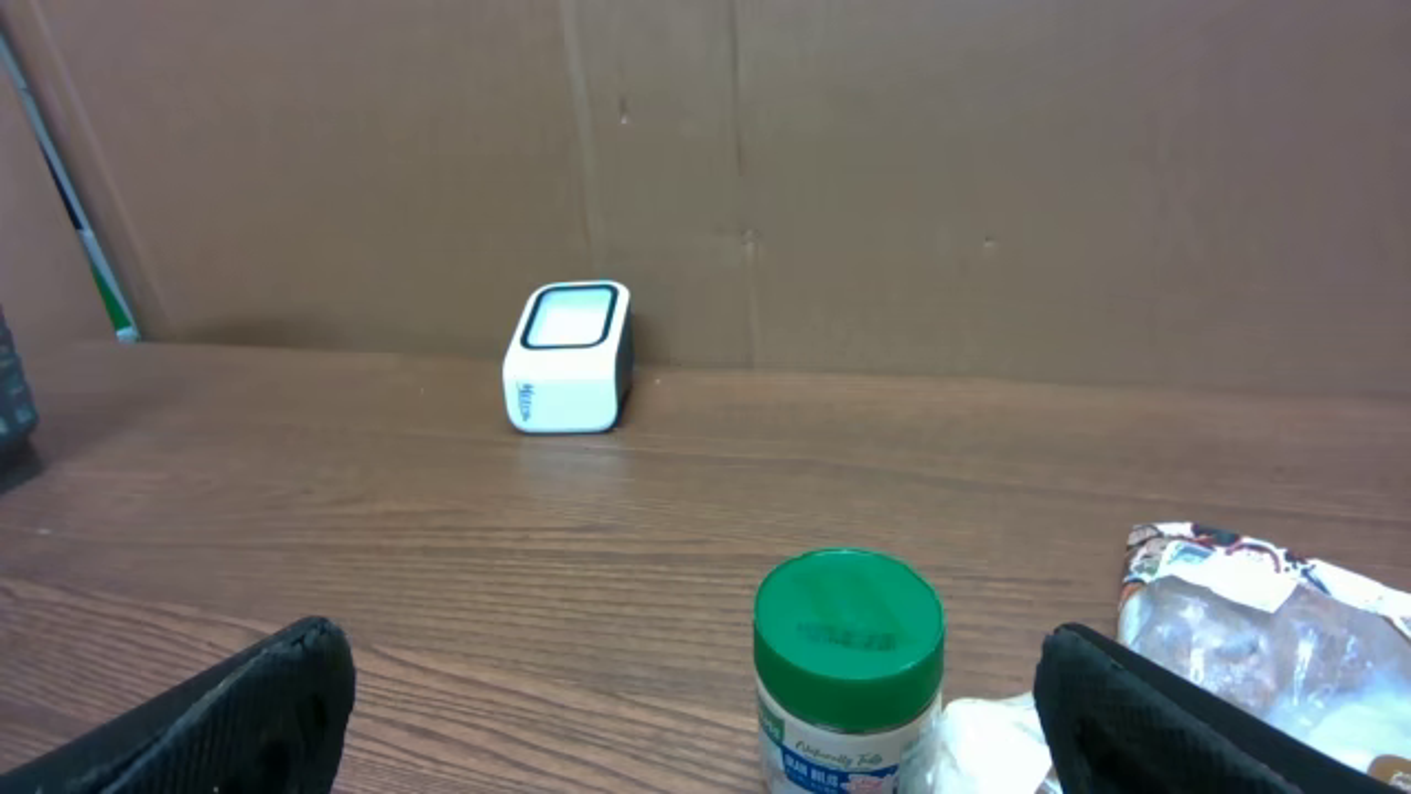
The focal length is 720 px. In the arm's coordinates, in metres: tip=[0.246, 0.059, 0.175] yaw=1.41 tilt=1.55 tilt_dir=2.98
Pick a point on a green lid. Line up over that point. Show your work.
Green lid: at (849, 616)
Spot straight below the gripper: below the image
Offset right in the image ≈ 0.042 m
Offset up in the image ≈ 0.115 m
Image right, in the arm's axes = (cos(yaw), sin(yaw)) = (cos(1.41), sin(1.41)) = (0.160, 0.987)
Image up, in the arm's axes = (-sin(yaw), cos(yaw)) = (-0.987, 0.160)
Move = offset right × image right + offset up × image up = 0.042 × (0.160, 0.987) + 0.115 × (-0.987, 0.160) = (-0.107, 0.060) m
Goal = tip + move = (0.246, 0.059) + (-0.107, 0.060) = (0.139, 0.119) m
Distance to move = √((-0.107)² + 0.060²) = 0.123 m
Lined up before moving (within 0.02 m)? 0.123 ≥ 0.02, so no
